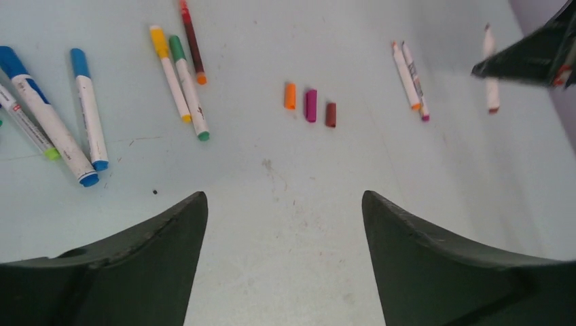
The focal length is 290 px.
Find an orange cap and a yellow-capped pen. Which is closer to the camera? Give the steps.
Orange cap: at (291, 87), depth: about 35.3 cm
Yellow-capped pen: at (157, 34), depth: about 30.8 cm
Depths: 30.8 < 35.3
Closer to the camera: yellow-capped pen
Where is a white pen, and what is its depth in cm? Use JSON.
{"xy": [98, 154], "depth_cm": 26.1}
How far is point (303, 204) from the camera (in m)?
0.328
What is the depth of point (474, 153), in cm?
44.9
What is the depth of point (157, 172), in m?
0.283
